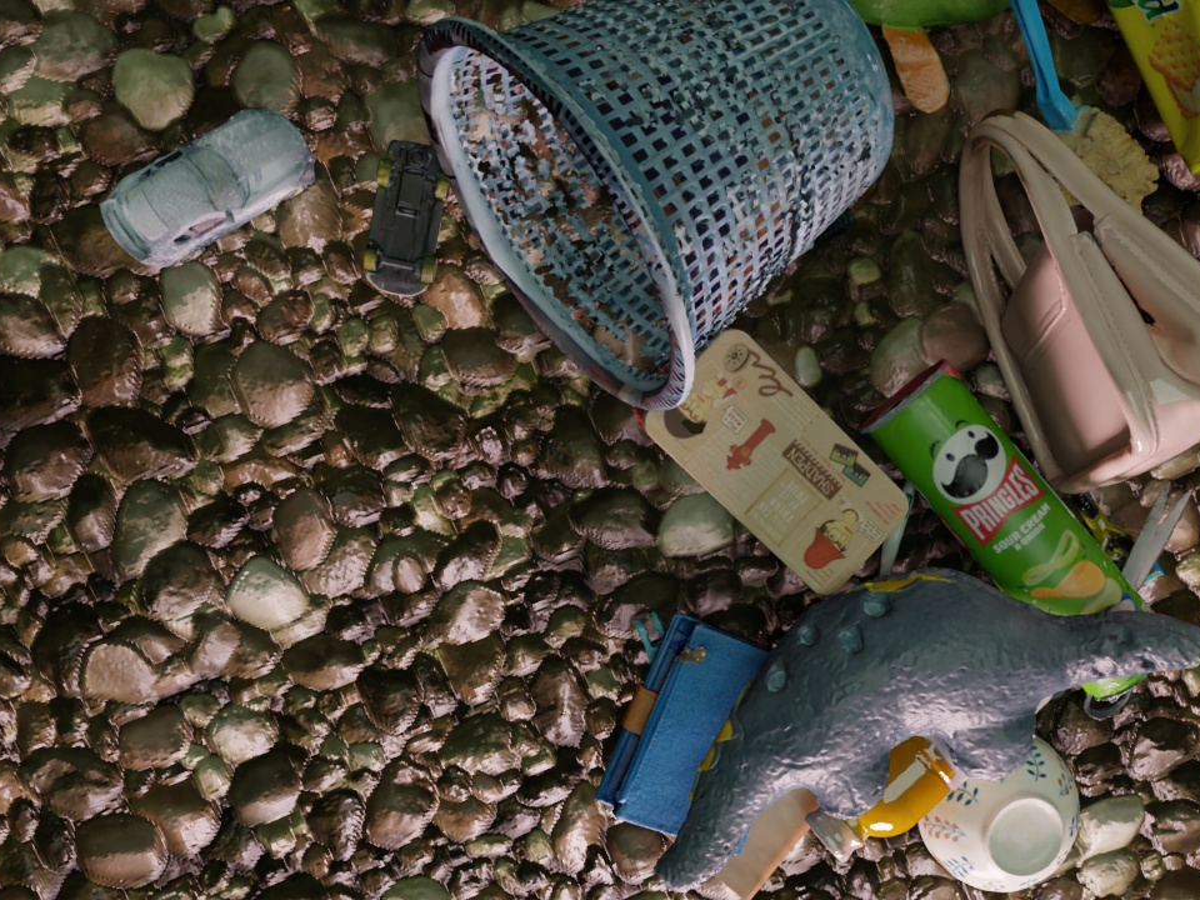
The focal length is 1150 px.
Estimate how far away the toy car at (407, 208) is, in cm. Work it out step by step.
Opposite edges: (423, 144), (392, 294)
Physical span parallel to the image plane ≈ 9.2 cm
Span in pixels = √((423 - 392)² + (294 - 144)²) = 153 px
Depth = focal length × physical span / span in pixels = 1150 × 9.2 / 153 = 69.2 cm
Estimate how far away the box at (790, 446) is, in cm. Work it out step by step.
Opposite edges: (695, 361), (886, 540)
Physical span parallel to the image plane ≈ 16.6 cm
Span in pixels = √((886 - 695)² + (540 - 361)²) = 262 px
Depth = focal length × physical span / span in pixels = 1150 × 16.6 / 262 = 72.9 cm
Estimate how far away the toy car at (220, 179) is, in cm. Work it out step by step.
Opposite edges: (116, 242), (301, 132)
Physical span parallel to the image plane ≈ 12.6 cm
Span in pixels = √((301 - 116)² + (242 - 132)²) = 215 px
Depth = focal length × physical span / span in pixels = 1150 × 12.6 / 215 = 67.4 cm
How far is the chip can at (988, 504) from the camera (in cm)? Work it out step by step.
Opposite edges: (902, 388), (1090, 613)
Physical span parallel to the image plane ≈ 18.9 cm
Span in pixels = √((1090 - 902)² + (613 - 388)²) = 293 px
Depth = focal length × physical span / span in pixels = 1150 × 18.9 / 293 = 74.2 cm
